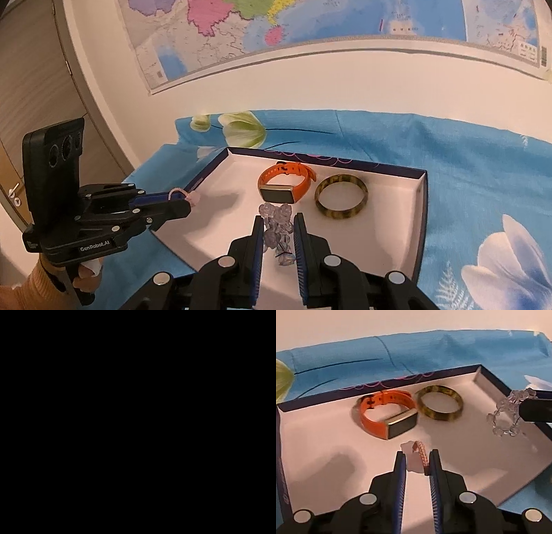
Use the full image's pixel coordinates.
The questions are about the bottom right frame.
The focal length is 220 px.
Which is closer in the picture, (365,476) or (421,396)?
(365,476)

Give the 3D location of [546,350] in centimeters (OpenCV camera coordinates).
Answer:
(39.6, -20.5, 53.1)

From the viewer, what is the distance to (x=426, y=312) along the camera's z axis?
1.072 ft

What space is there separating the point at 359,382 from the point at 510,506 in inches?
10.34

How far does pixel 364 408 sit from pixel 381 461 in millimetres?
70

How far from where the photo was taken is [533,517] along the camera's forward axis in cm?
6.6

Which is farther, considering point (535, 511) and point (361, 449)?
point (361, 449)

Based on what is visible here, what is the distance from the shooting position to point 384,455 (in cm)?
21.6

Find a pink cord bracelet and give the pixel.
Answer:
[421,451]

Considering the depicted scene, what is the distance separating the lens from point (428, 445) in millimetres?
233

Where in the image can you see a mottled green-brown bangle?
[439, 403]

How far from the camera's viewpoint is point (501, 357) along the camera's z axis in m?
0.440

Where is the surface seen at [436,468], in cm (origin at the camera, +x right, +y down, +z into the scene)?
(1.1, 2.3, 10.3)

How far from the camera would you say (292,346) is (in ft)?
0.849

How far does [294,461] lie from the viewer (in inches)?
7.55

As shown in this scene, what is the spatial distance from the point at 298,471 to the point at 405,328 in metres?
0.268

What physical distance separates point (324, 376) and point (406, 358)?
0.134 meters

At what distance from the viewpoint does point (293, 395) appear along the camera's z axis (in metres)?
0.284

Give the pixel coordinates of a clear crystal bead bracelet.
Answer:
(507, 414)

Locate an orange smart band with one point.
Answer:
(388, 414)

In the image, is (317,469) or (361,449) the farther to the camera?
(361,449)

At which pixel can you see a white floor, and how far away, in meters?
(330, 456), 0.204 meters
